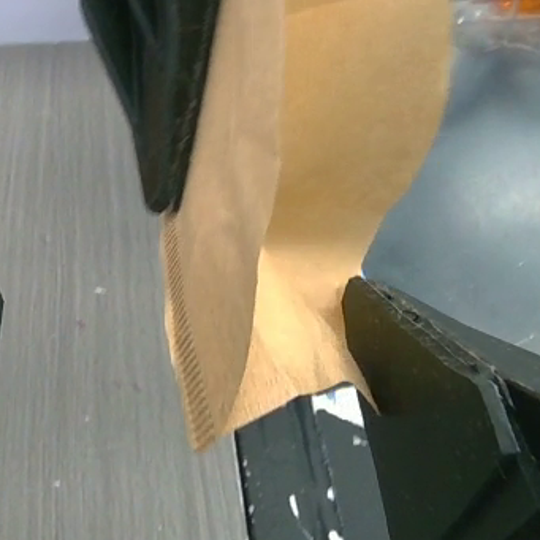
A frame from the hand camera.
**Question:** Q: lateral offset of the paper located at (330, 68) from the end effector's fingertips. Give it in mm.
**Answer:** Right by 30 millimeters

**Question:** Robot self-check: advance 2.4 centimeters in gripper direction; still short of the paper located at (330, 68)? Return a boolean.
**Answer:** False

